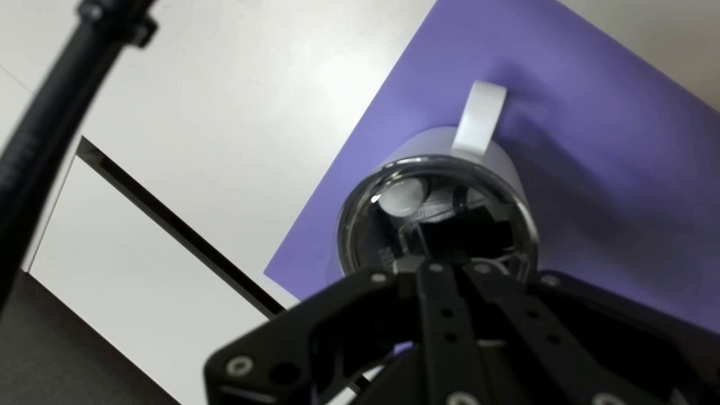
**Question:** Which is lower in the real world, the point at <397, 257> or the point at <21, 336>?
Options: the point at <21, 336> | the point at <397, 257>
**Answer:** the point at <21, 336>

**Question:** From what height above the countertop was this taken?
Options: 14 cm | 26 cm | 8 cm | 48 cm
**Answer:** 26 cm

